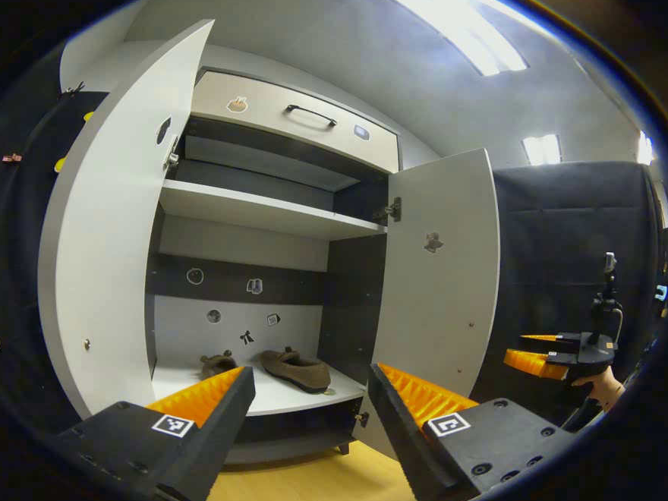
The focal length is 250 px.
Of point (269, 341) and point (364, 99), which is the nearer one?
point (269, 341)

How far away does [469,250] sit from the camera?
1.161 feet

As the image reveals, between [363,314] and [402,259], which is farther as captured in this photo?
[363,314]

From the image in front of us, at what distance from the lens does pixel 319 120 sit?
47.0 cm

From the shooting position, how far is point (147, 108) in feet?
0.422

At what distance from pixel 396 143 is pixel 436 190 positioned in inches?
9.99

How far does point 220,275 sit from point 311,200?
36.5 centimetres

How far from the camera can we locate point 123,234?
0.543ft

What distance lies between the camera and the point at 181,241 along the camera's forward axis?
532 mm

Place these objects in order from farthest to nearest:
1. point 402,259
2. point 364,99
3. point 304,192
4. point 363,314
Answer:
point 364,99, point 304,192, point 363,314, point 402,259

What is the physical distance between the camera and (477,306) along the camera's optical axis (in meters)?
0.321

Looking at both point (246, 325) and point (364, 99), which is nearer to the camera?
point (246, 325)

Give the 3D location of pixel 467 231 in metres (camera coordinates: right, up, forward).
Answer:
(0.223, 0.037, 0.362)

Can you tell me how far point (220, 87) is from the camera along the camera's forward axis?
0.356 meters

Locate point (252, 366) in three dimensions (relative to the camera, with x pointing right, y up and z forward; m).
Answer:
(-0.215, -0.357, 0.561)

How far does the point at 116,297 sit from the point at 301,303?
549 millimetres

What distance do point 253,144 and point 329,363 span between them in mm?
680

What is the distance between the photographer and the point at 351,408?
0.493m

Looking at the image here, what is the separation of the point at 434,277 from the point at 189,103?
0.550 m

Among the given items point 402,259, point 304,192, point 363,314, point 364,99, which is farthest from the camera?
point 364,99

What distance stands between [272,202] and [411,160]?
7.213ft

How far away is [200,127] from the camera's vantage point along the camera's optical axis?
1.238ft

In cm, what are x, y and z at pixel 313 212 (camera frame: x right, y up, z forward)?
(-3.8, 8.3, 45.5)
